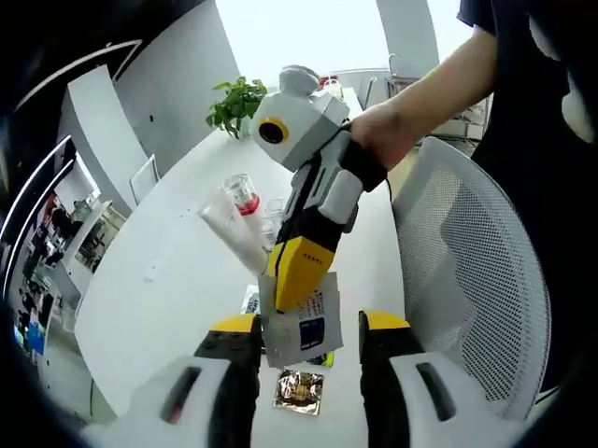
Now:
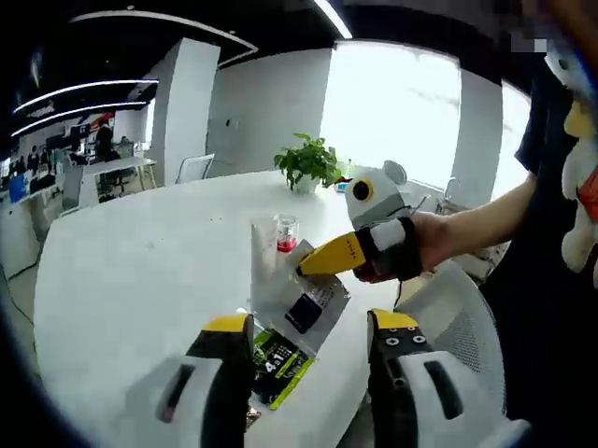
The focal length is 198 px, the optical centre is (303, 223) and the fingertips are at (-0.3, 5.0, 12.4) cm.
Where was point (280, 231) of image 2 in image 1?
[235, 195]
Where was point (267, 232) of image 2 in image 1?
[222, 208]
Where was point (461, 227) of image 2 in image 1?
[415, 106]
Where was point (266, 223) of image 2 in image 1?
[217, 200]
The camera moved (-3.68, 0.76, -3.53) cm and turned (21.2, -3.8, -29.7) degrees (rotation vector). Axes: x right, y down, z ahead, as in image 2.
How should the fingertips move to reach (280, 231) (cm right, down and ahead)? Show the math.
Same point in image 1: (235, 195)
Lens distortion: too large to triangulate
Depth ≈ 30.8 cm
Right of the camera = (x - centre x) · depth / focal length = (280 - 303) · 30.8 / 198 = -3.6 cm
Down from the camera = (y - centre y) · depth / focal length = (231 - 223) · 30.8 / 198 = 1.2 cm
From the fingertips = (right, down, depth) - fingertips = (-3.6, 1.2, 30.8) - (-0.3, 5.0, 12.4) = (-3.3, -3.8, 18.4) cm
Between the fingers? no
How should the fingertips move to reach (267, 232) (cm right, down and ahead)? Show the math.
Same point in image 1: (222, 208)
Lens distortion: too large to triangulate
Depth ≈ 27.0 cm
Right of the camera = (x - centre x) · depth / focal length = (267 - 303) · 27.0 / 198 = -4.9 cm
Down from the camera = (y - centre y) · depth / focal length = (232 - 223) · 27.0 / 198 = 1.2 cm
From the fingertips = (right, down, depth) - fingertips = (-4.9, 1.2, 27.0) - (-0.3, 5.0, 12.4) = (-4.6, -3.8, 14.6) cm
Between the fingers? no
